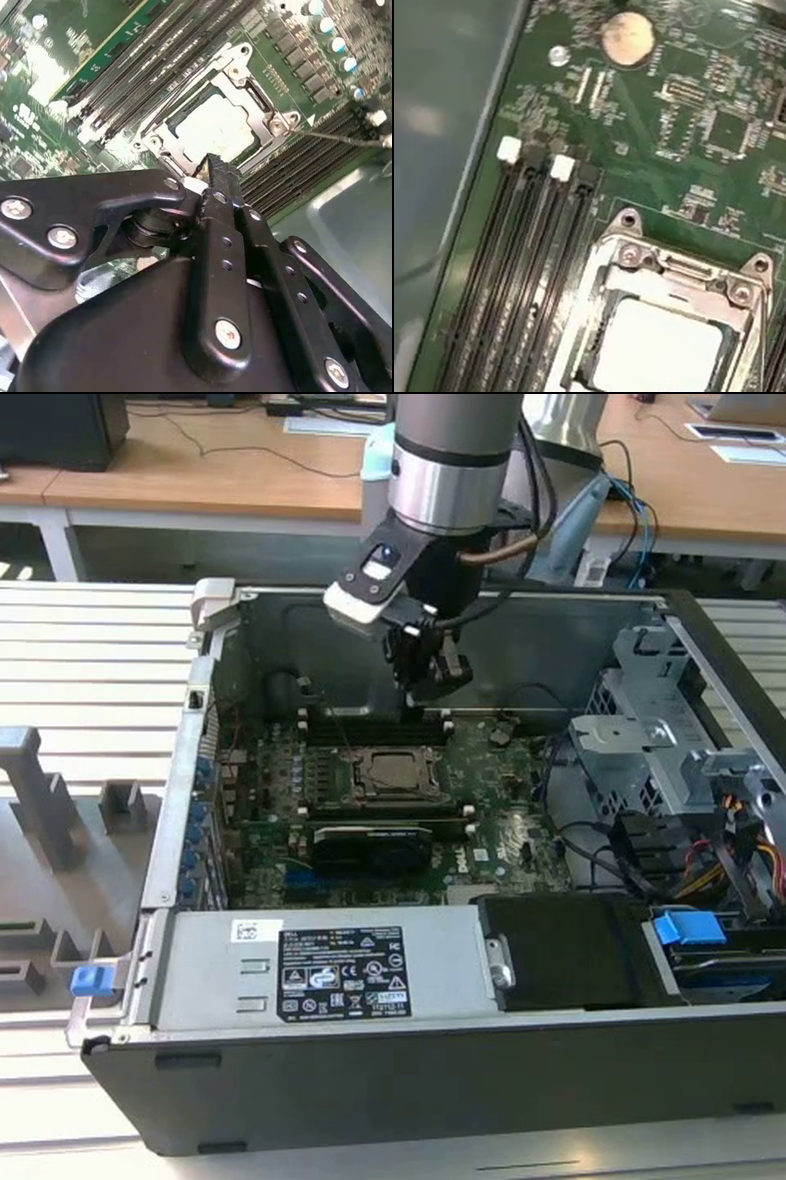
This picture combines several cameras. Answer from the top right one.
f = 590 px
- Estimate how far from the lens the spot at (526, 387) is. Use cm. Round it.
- That's 24 cm.
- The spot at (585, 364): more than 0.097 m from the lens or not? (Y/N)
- Y.
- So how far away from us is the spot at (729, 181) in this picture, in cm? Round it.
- It's 23 cm away.
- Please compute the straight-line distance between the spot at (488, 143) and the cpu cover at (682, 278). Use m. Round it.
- Just about 0.09 m.
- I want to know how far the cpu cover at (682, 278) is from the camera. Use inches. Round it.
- 9 in.
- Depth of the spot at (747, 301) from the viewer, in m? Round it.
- About 0.22 m.
